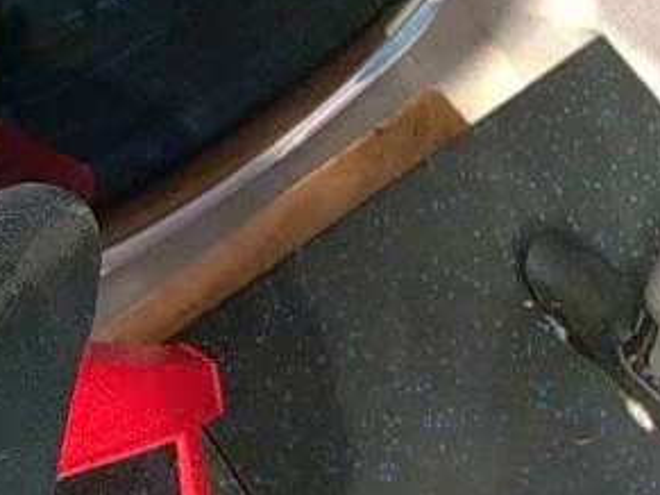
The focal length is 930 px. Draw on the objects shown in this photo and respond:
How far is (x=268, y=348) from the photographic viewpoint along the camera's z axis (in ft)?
2.404

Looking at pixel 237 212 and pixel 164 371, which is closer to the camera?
pixel 164 371

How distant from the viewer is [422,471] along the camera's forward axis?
72.2 cm

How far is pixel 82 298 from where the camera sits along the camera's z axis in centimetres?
9.8

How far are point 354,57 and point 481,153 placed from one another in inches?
5.62

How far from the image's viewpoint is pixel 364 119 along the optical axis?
0.856m

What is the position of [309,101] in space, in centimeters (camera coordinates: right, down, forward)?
(-1.8, -11.9, 73.7)

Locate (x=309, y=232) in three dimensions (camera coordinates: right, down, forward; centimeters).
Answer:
(-1.9, -1.4, 81.5)

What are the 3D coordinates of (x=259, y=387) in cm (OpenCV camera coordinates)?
(-5.6, 10.7, 72.7)

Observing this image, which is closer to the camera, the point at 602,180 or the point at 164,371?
the point at 164,371

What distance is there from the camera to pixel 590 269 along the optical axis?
29.39 inches

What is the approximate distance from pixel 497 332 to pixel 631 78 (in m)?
0.271

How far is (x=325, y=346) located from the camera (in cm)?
73.6

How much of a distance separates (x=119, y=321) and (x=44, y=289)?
72.3cm

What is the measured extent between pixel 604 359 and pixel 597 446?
0.067m

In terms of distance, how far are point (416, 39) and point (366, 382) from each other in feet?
1.023

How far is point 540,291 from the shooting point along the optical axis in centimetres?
75.0

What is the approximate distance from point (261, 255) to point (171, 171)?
128mm

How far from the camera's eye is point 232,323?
73.4 cm

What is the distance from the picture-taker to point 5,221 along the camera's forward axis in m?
0.085
